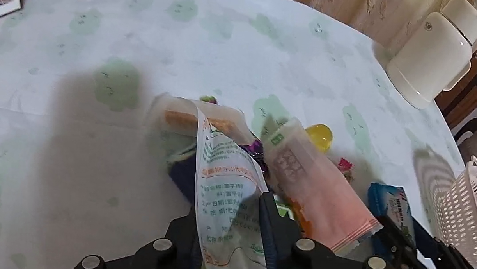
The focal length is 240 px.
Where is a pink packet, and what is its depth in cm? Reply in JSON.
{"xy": [330, 211], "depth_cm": 13.4}
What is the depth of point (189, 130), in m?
0.19
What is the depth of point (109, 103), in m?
0.19
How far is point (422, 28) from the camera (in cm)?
31.3
